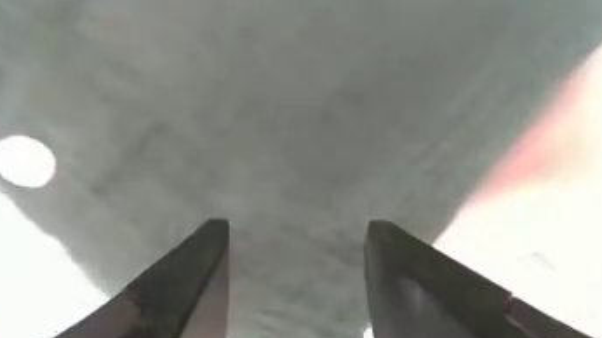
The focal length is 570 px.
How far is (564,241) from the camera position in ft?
0.66

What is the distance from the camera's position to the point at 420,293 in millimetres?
81

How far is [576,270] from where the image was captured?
0.665 ft

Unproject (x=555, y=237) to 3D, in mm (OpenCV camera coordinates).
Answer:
(84, 23, 201)

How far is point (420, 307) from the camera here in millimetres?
81

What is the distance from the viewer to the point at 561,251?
202mm

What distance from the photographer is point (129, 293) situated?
0.07m

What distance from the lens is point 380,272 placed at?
0.10m

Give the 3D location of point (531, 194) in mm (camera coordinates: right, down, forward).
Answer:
(76, 8, 200)

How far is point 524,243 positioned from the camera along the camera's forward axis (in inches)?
7.94

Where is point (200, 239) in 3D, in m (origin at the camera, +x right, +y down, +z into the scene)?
(-0.017, 0.012, 0.095)

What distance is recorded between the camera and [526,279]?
203 mm

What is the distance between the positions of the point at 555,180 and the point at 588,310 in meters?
0.05
